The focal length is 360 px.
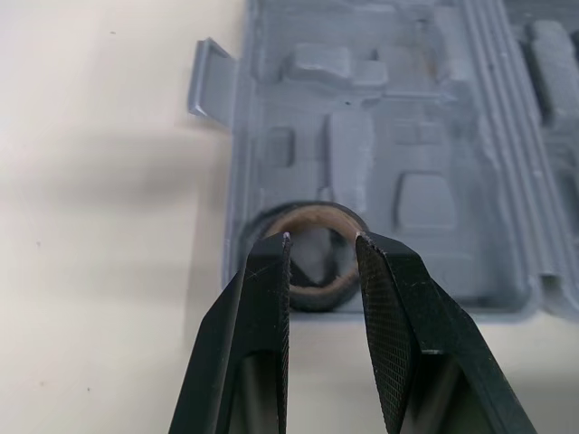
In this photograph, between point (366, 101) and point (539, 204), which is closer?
point (539, 204)

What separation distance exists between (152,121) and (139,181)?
0.033 m

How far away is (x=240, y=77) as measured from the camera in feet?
0.546

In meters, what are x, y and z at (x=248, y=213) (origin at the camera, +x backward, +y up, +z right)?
(-0.150, 0.000, -0.018)

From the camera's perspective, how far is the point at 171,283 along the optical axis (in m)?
0.147

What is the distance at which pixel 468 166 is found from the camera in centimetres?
16.5

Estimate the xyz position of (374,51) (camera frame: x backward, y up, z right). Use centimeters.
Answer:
(-19.6, 9.1, 4.6)

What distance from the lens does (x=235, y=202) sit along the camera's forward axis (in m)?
0.148

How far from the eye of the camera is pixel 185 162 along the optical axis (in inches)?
6.62

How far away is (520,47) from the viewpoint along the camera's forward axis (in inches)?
7.45

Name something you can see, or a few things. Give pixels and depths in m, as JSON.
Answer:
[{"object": "roll", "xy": [316, 214], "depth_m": 0.142}]

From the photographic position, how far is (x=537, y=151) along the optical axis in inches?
6.10

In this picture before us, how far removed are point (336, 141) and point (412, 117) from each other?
0.046m

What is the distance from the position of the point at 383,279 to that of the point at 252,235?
79 millimetres

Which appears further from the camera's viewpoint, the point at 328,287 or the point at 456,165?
the point at 456,165

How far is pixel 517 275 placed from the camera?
0.138m

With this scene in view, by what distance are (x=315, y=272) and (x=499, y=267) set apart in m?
0.077
